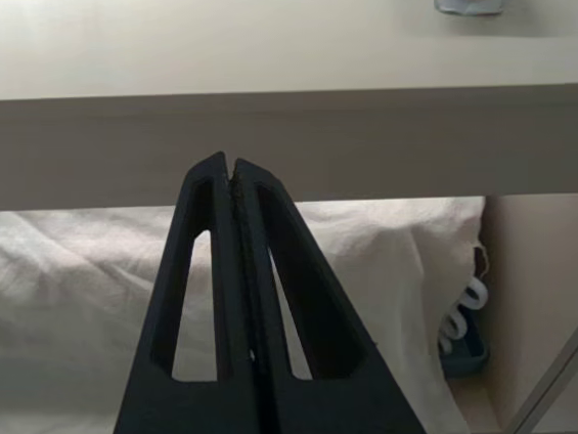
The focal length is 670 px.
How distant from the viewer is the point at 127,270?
716 millimetres

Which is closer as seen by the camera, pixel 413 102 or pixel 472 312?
pixel 413 102

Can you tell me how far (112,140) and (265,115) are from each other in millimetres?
98

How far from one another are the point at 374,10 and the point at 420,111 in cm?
9.6

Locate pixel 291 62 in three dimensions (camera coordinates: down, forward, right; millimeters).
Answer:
(-98, 429, 0)

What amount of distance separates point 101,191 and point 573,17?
34.7 cm

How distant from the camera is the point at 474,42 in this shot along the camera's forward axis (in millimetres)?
462

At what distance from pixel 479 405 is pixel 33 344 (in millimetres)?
532

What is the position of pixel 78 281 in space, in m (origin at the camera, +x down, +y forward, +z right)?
(0.072, 0.708, -0.232)

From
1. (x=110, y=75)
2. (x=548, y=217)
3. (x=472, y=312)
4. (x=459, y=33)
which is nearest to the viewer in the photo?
(x=110, y=75)

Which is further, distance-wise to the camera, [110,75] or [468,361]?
[468,361]

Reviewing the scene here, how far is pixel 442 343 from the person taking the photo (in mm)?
843

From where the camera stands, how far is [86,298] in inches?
28.08

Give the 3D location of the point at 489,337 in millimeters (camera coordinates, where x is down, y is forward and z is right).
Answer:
(142, 841, 232)

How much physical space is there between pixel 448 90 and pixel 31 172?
10.66 inches

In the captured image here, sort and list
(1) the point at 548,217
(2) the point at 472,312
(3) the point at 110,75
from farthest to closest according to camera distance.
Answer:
(2) the point at 472,312, (1) the point at 548,217, (3) the point at 110,75

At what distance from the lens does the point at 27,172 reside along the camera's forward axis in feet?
1.39

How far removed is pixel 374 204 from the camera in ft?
2.43

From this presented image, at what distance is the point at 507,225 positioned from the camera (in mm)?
786

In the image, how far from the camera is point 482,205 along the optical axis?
778 millimetres

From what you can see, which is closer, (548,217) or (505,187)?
(505,187)

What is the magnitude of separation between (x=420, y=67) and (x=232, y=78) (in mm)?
120

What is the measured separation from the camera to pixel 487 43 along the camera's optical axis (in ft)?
1.52
